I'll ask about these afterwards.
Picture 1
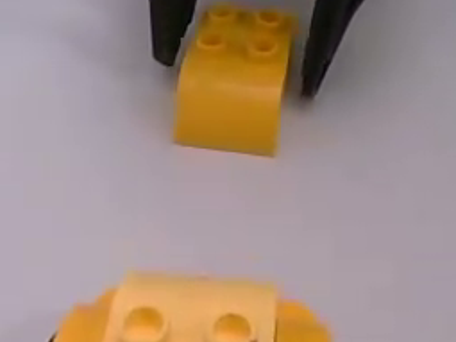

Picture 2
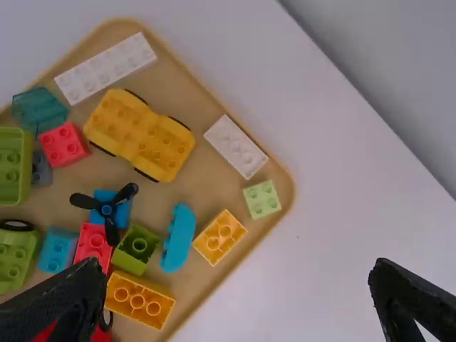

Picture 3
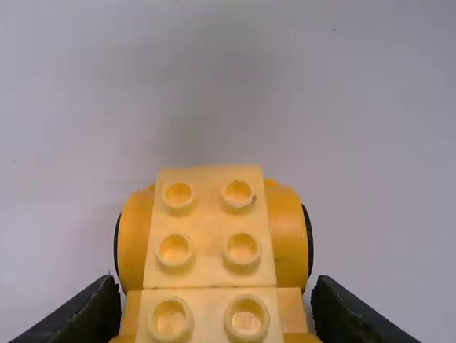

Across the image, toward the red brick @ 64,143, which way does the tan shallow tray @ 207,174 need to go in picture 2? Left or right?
Left.

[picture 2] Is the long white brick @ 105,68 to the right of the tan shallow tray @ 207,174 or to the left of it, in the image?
Left.

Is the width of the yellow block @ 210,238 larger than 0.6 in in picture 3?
Yep.

